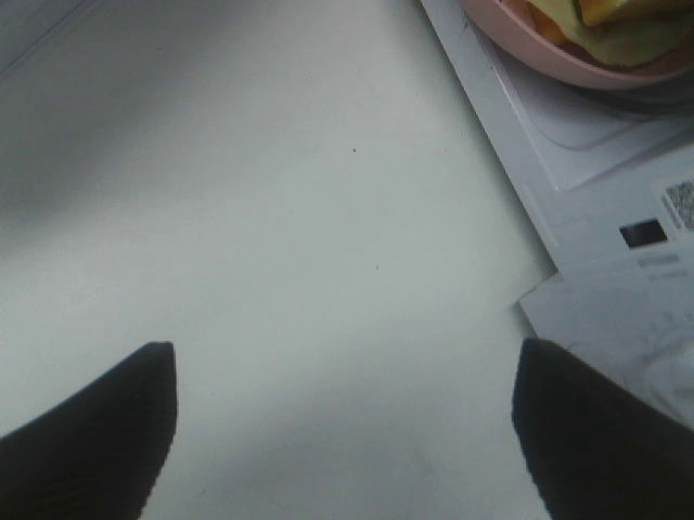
Of pixel column 441, row 260 and pixel column 141, row 242, which is a longer way from the camera?
Between pixel column 441, row 260 and pixel column 141, row 242, the greater distance from the camera belongs to pixel column 441, row 260.
Please tell me the depth of pixel column 480, row 243 as seen from the camera.
The picture puts pixel column 480, row 243 at a depth of 0.324 m.
How far off is pixel column 395, row 433 from pixel column 480, row 243?
Measured point to point, pixel column 480, row 243 and pixel column 395, row 433 are 0.120 m apart.
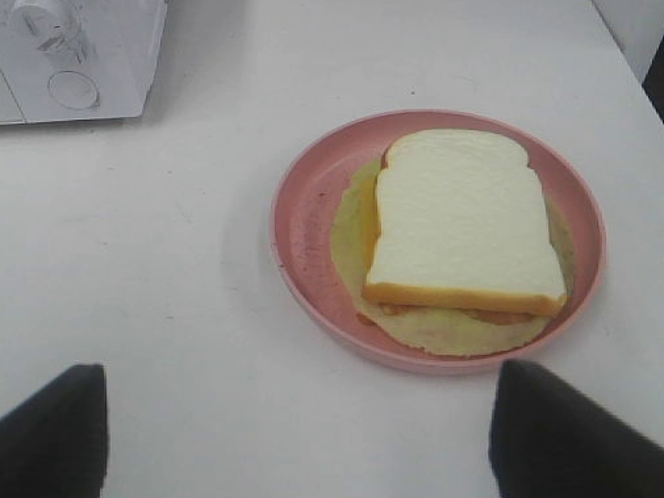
Of pixel column 397, row 84 and the pink plate at column 300, row 231, which is a longer way from the camera?
Between pixel column 397, row 84 and the pink plate at column 300, row 231, the greater distance from the camera belongs to pixel column 397, row 84.
Please tell me the depth of pixel column 573, row 37 as seen from the camera.
The picture puts pixel column 573, row 37 at a depth of 0.589 m.
How far off is the sandwich at column 463, row 220 from pixel column 397, row 84?
Measured point to point, pixel column 397, row 84 and the sandwich at column 463, row 220 are 0.203 m apart.
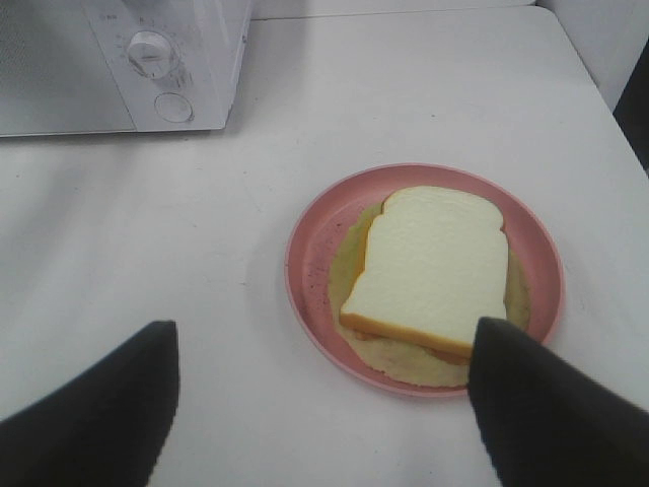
Of the sandwich at column 435, row 266 and pixel column 600, row 64, which is a longer way from the camera?
Between the sandwich at column 435, row 266 and pixel column 600, row 64, the greater distance from the camera belongs to pixel column 600, row 64.
Please tell me the depth of pixel column 545, row 357 as seen from the camera.
The picture puts pixel column 545, row 357 at a depth of 0.097 m.
How far off is pixel column 600, row 64 from pixel column 88, row 351?
Measured point to point, pixel column 88, row 351 and pixel column 600, row 64 are 0.580 m apart.
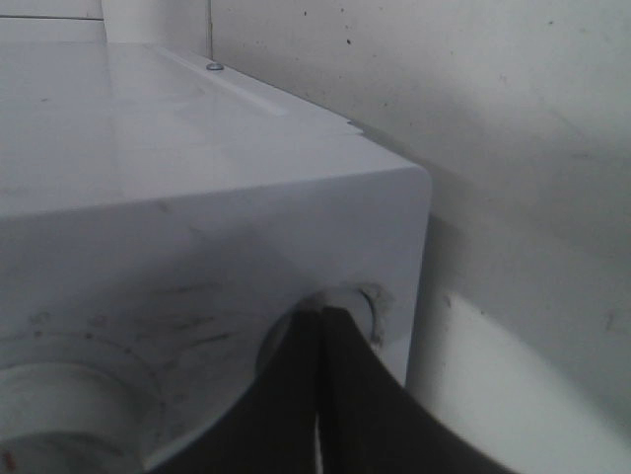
Of pixel column 338, row 364 and the round button at column 340, row 299, which is a longer way from the camera?
Between pixel column 338, row 364 and the round button at column 340, row 299, the greater distance from the camera belongs to the round button at column 340, row 299.
Please tell me the depth of pixel column 398, row 274 as seen from the camera.
The picture puts pixel column 398, row 274 at a depth of 0.124 m.
How far off is pixel column 398, row 274 from pixel column 338, row 364?
Measured point to point, pixel column 338, row 364 and pixel column 398, row 274 are 0.040 m apart.
